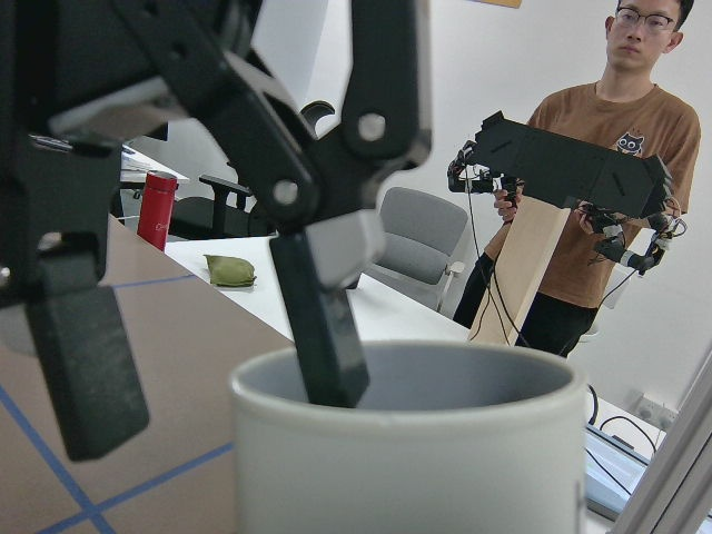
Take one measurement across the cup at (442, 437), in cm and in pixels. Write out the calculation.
True size: about 7.4 cm
Opposite edges: (235, 437), (583, 437)
Size in pixels = 583 - 235 = 348 px
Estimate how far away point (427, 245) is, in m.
2.613
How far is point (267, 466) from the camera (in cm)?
10.2
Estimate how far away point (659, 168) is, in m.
1.038
